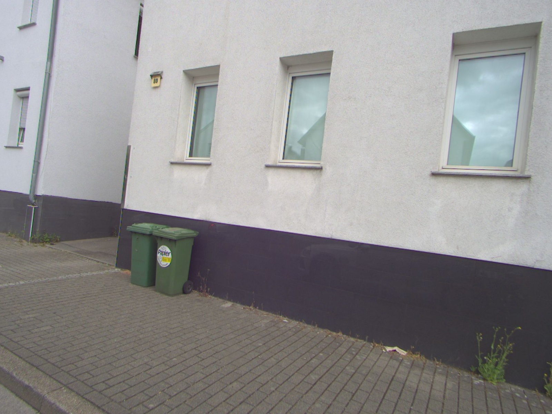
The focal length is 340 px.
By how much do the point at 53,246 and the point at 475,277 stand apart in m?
8.05

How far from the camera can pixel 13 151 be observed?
26.9 ft

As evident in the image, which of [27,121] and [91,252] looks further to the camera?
[27,121]

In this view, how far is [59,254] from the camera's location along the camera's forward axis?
266 inches

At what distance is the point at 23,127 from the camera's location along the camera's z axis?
8.56m

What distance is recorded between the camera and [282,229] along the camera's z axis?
4.61m

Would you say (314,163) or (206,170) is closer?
(314,163)

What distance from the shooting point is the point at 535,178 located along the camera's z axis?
342 centimetres

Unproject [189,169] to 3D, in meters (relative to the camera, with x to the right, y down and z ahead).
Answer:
(-1.39, -0.59, 5.44)

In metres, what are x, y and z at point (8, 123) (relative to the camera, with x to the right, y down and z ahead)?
(-6.80, -2.05, 8.41)

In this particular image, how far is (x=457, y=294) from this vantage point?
11.8 ft

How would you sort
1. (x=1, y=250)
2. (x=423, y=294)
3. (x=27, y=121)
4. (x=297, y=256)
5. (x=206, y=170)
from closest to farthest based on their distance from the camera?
1. (x=423, y=294)
2. (x=297, y=256)
3. (x=206, y=170)
4. (x=1, y=250)
5. (x=27, y=121)

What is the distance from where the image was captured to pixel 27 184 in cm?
780

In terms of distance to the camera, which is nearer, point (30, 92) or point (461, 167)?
point (461, 167)

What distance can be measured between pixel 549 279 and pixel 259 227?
3.18 metres

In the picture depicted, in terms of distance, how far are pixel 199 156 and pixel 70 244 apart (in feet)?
14.5

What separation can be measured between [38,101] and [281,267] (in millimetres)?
7314

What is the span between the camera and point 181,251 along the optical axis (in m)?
4.82

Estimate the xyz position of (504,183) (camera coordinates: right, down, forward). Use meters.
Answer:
(2.30, -0.23, 3.55)

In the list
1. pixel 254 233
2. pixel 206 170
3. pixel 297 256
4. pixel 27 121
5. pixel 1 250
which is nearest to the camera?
pixel 297 256

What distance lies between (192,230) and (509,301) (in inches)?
161

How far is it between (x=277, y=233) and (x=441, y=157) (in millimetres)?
2141

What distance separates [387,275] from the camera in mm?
3939
